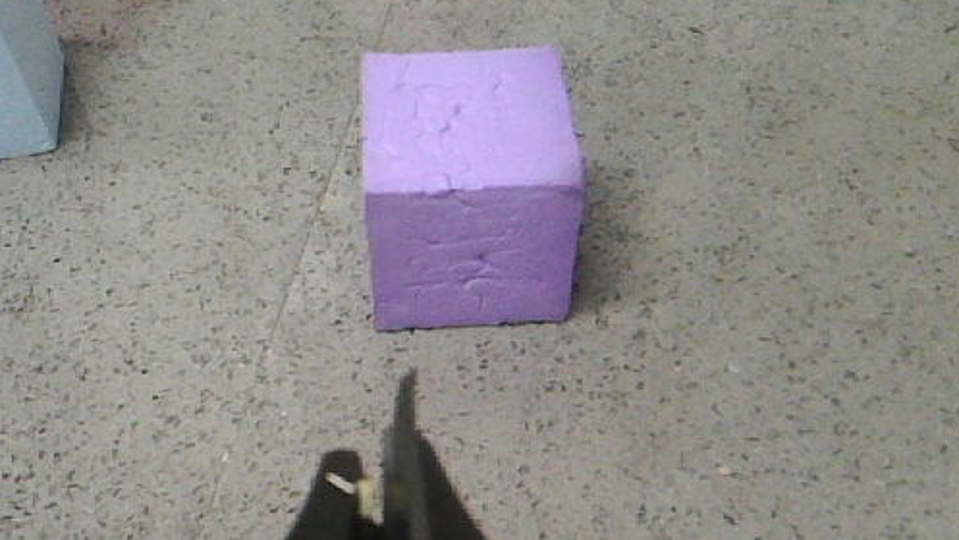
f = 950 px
What width must the gripper clear to close on the purple cube, in cm? Leave out the unit.
Answer:
5.6
Please tell me the depth of the purple cube as seen from the camera. Give it in cm. Leave out the unit.
Answer:
25.2
Give an estimate of the overall length of the purple cube. Give it in cm. Leave out the unit.
Answer:
8.1
